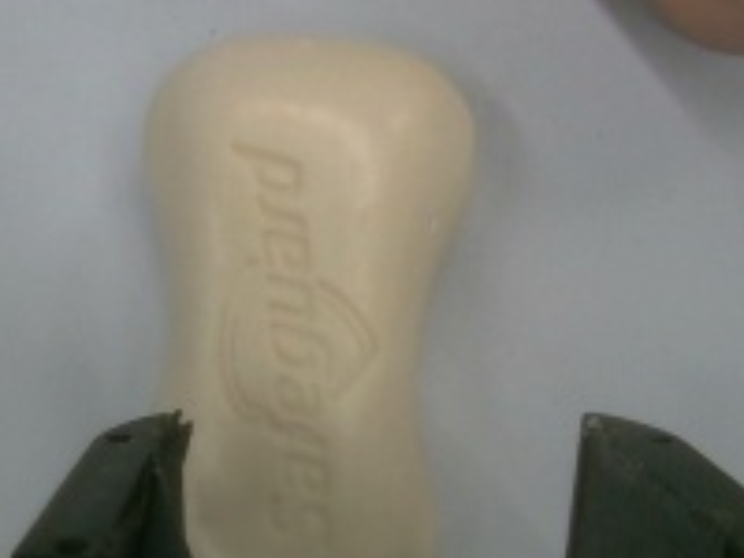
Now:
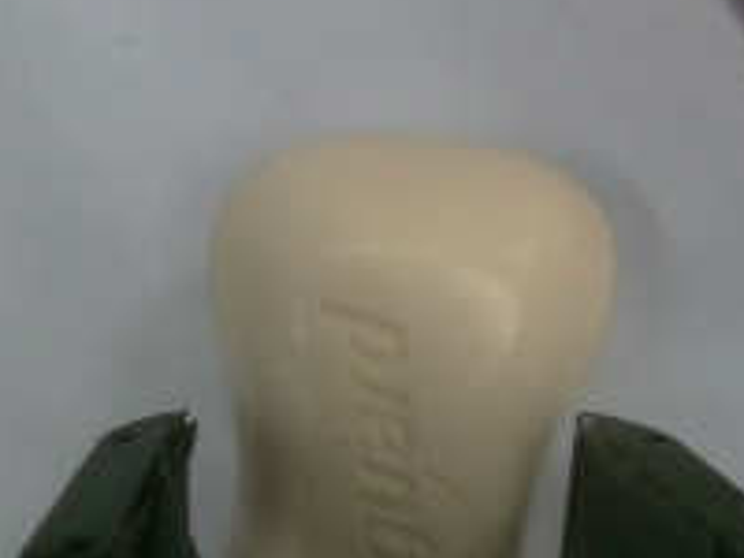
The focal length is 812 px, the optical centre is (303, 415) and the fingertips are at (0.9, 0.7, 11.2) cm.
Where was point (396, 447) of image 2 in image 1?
[296, 262]
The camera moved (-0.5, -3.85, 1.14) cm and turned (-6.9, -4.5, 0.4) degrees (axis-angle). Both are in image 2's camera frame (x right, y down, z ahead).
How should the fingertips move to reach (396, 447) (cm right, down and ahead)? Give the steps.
In image 1: (296, 262)
Lens distortion: small
Without the rotation = (296, 262) rotated by (6.9, 4.5, -0.4) degrees = (359, 157)
Shift in y = 157 - 447 = -290 px
Pixels from centre = 157 - 415 = -258 px
Depth = (focal length * move down - pixels from centre * move ahead) / shift = (812 * (-3.85) - (-258) * 1.14) / (-290) = (-3126.2 - (-294.12)) / (-290) = -2832.08 / (-290) = 9.8 cm
Right of the camera = (x - centre x) * depth / focal length = (396 - 303) * 9.8 / 812 = 1.1 cm
Down from the camera = (y - centre y) * depth / focal length = (447 - 415) * 9.8 / 812 = 0.4 cm
From the fingertips = (right, down, depth) - fingertips = (1.1, 0.4, 9.8) - (0.9, 0.7, 11.2) = (0.2, -0.3, -1.4) cm
Is that point where the fingertips would close? yes
